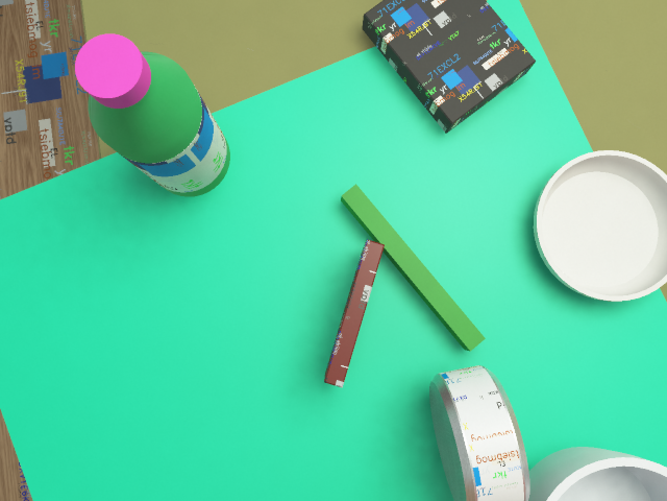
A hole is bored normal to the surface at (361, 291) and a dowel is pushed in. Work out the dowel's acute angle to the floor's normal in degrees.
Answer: 0
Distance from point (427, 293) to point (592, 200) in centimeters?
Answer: 13.5
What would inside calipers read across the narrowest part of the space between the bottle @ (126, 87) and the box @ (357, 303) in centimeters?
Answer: 10.9
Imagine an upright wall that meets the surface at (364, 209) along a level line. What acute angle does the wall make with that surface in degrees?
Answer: 90
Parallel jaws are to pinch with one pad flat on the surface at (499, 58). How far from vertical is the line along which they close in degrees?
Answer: 0
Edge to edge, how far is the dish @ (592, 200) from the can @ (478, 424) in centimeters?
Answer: 8.0
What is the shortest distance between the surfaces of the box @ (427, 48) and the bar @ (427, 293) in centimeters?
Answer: 7.5
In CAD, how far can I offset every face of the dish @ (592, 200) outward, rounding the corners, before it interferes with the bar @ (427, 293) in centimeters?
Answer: 6.2
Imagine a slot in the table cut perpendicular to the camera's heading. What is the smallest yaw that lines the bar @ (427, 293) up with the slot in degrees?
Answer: 51
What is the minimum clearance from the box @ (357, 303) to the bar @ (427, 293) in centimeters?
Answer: 0.4
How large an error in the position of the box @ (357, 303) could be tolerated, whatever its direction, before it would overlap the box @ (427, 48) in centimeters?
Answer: 9.8
